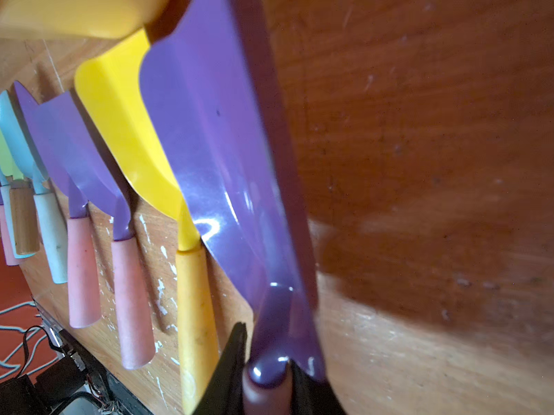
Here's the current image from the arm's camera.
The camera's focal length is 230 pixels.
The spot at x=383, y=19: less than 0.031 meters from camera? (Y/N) N
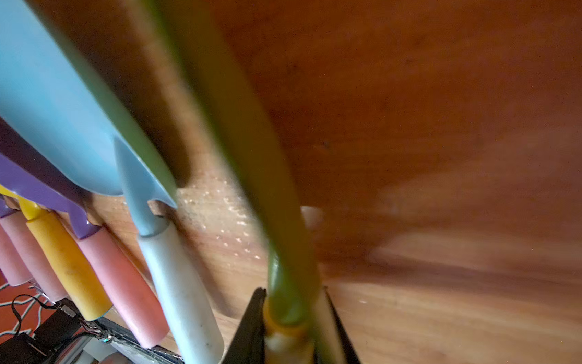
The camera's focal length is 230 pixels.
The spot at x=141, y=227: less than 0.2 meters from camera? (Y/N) Y
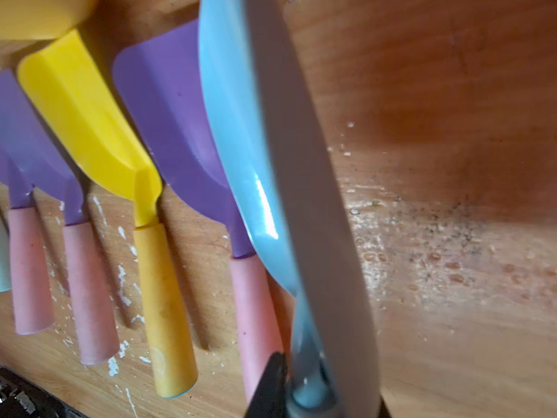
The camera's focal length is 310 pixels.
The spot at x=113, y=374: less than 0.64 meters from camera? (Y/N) Y
